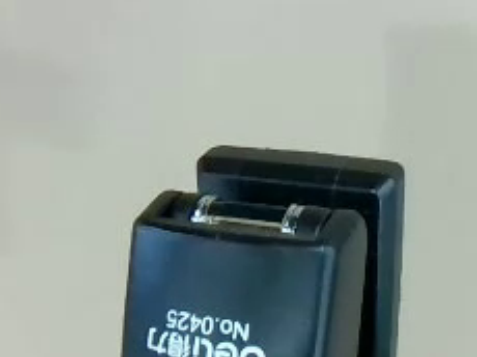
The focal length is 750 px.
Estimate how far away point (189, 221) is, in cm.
9.9
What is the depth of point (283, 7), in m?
0.245
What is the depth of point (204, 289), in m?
0.096
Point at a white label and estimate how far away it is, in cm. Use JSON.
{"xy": [200, 339], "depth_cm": 9.7}
